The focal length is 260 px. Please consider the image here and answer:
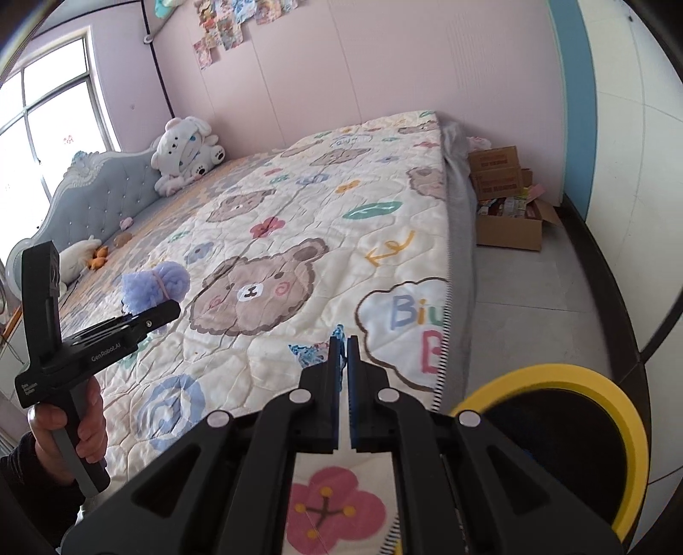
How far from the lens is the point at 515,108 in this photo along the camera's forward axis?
942 millimetres

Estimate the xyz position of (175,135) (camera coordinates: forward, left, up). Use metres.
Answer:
(1.519, 1.307, 1.102)

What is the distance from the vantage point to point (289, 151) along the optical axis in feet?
4.231

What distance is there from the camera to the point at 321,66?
47.26 inches

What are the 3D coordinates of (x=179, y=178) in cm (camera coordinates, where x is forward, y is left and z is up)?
(171.0, 132.5, 79.5)

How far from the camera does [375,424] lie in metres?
0.074

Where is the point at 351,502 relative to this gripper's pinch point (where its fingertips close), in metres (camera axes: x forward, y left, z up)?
(0.010, -0.005, -0.130)

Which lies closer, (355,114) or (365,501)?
(365,501)

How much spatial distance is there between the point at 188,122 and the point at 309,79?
105.1cm

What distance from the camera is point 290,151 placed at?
128.2 cm

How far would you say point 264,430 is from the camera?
0.209ft

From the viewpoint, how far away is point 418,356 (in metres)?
0.227

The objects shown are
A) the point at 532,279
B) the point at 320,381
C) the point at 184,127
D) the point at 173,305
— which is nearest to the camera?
the point at 320,381

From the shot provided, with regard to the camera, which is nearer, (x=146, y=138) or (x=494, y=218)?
(x=494, y=218)

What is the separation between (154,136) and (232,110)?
34.65 inches

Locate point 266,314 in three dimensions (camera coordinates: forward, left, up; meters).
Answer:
(0.319, 0.097, -0.047)

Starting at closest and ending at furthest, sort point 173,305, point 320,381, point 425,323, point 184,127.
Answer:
point 320,381, point 173,305, point 425,323, point 184,127

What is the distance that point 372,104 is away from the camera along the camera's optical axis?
128.4 cm

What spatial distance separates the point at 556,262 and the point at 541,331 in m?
0.456

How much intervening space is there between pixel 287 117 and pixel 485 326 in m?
1.705

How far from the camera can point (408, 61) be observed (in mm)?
1020

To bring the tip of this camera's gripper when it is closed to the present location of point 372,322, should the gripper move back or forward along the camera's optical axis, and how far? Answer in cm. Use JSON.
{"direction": "forward", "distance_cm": 14.2}

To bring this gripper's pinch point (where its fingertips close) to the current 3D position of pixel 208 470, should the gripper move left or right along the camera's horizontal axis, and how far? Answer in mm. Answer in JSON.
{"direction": "left", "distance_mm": 36}

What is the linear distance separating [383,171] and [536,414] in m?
0.613

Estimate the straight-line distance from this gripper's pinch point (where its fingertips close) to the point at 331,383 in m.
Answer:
0.038

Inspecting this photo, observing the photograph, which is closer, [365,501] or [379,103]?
[365,501]

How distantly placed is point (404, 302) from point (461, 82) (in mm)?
1384
